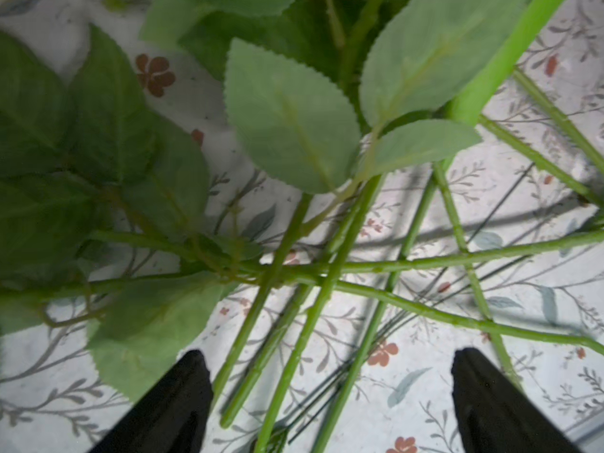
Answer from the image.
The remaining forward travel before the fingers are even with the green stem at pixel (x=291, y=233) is 4 centimetres.
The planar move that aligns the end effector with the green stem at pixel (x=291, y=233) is 1 centimetre to the left and 2 centimetres up.
